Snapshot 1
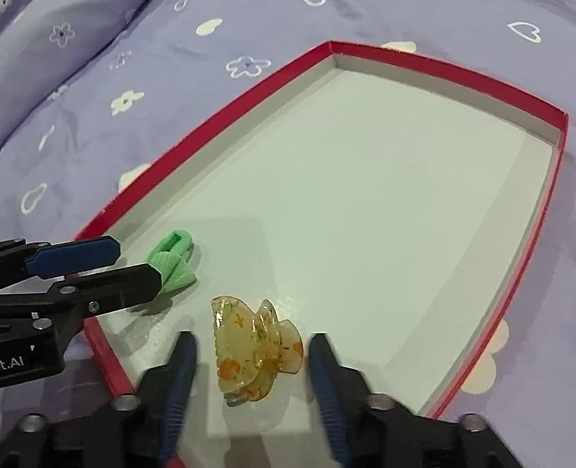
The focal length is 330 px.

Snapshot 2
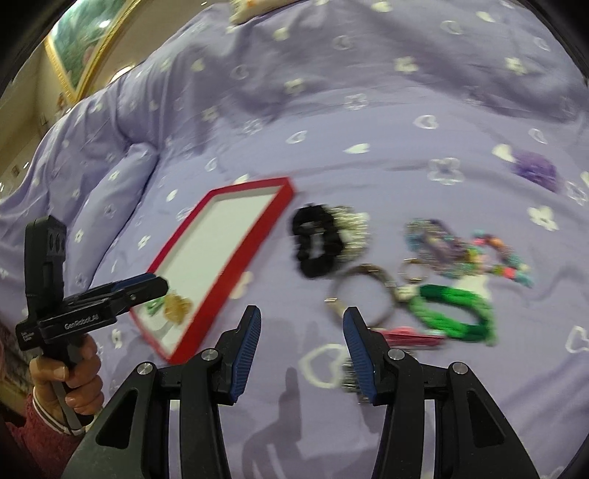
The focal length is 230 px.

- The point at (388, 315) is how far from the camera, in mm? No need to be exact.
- Approx. 173 mm.
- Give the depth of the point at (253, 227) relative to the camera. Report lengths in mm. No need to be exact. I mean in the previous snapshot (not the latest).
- Approx. 186 mm.
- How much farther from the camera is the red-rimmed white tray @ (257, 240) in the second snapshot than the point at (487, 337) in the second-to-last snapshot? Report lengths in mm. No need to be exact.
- 182 mm.
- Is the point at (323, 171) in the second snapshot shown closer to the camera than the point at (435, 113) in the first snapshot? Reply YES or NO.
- NO.
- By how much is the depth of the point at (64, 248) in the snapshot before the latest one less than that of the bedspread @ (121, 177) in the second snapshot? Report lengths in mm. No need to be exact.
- 415 mm.
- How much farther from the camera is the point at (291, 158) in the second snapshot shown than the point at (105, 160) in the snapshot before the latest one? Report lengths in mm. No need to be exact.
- 117 mm.
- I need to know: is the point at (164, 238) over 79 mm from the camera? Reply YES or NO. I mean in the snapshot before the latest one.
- YES.
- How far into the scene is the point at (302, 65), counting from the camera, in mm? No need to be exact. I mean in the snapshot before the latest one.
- Approx. 253 mm.
